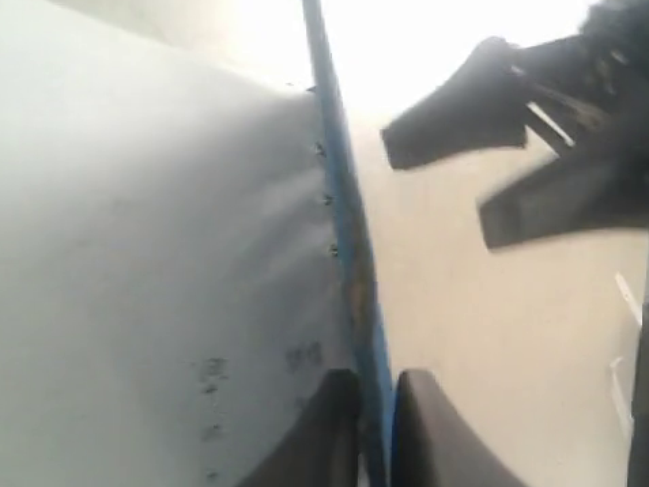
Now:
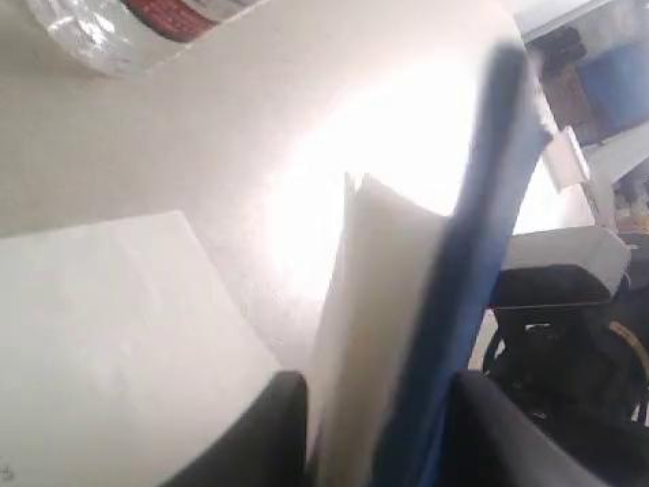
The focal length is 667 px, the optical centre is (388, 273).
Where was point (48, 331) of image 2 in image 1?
[79, 209]
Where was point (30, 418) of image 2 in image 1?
[85, 303]
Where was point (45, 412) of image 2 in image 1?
[99, 294]
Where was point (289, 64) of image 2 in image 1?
out of view
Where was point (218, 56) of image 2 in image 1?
out of view
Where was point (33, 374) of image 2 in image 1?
[75, 258]
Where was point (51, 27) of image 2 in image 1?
out of view
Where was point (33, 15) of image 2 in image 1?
out of view
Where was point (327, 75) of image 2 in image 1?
out of view
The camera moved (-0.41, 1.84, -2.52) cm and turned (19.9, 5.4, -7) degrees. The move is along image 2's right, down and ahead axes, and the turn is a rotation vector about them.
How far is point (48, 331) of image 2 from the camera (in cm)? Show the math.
Match in image 1: (79, 209)
Lens distortion: small
Corrected for the turn = (79, 209) rotated by (-19.9, -5.4, 7) degrees = (-12, 402)
Shift in y = 402 − 331 = 71 px
Pixels from centre = 402 − 273 = 129 px
Depth = (focal length × move down − pixels from centre × move ahead) / shift = (667 × 1.84 − 129 × (-2.52)) / 71 = (1227.28 − (-325.08)) / 71 = 1552.36 / 71 = 21.9 cm
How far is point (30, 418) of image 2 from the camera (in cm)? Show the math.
Match in image 1: (85, 303)
Lens distortion: small
Corrected for the turn = (85, 303) rotated by (-19.9, -5.4, 7) degrees = (-37, 509)
Shift in y = 509 − 418 = 91 px
Pixels from centre = 509 − 273 = 236 px
Depth = (focal length × move down − pixels from centre × move ahead) / shift = (667 × 1.84 − 236 × (-2.52)) / 91 = (1227.28 − (-594.72)) / 91 = 1822 / 91 = 20.0 cm
